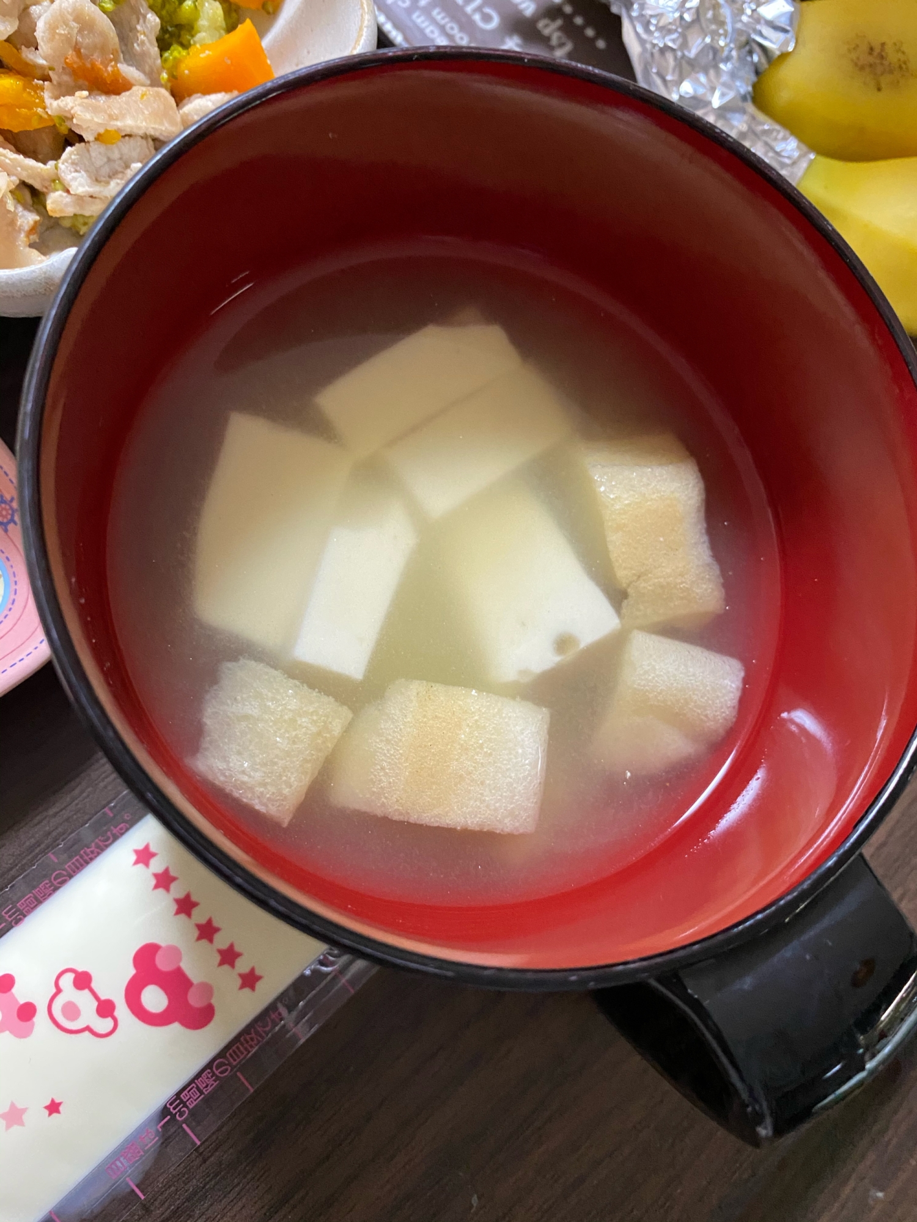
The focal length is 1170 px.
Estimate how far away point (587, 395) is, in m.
0.177
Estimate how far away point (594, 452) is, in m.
0.172
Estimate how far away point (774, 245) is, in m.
0.147
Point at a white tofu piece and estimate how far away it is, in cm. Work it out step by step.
Pixel: (265, 529)
Edge pixels: (243, 634), (285, 429)
Apparent span = sqrt((285 - 243)^2 + (634 - 429)^2) = 209 px
Actual span ≈ 2.8 cm
Distance from the camera = focal length * actual span / apparent span = 1170 * 2.8 / 209 = 15.7 cm
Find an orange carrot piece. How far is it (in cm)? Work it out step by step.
Pixel: (222, 65)
Edge pixels: (170, 83), (263, 50)
Apparent span = sqrt((263 - 170)^2 + (83 - 50)^2) = 99 px
Actual span ≈ 1.4 cm
Distance from the camera = focal length * actual span / apparent span = 1170 * 1.4 / 99 = 16.5 cm
